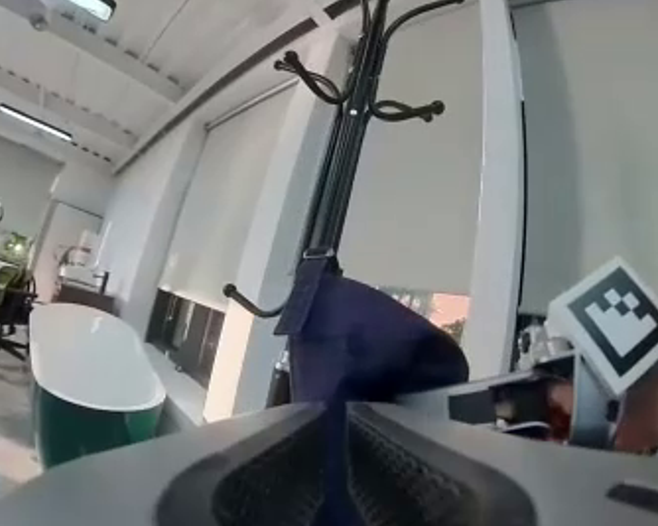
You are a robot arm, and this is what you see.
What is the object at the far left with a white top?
A white and green bathtub
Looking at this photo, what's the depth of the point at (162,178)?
2.60 m
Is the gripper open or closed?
Closed or nearly closed
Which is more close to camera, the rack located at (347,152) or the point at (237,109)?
the rack located at (347,152)
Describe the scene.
A dark coat rack with curved hooks stands in a bright room with white walls and pale window blinds, and a dark blue cap is in front of the gripper. A white and green tub is on the left, and a black and white square marker is on the right.
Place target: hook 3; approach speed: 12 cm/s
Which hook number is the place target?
Hook 3
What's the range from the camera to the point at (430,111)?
0.40 m
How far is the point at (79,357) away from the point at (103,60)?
2.72 m
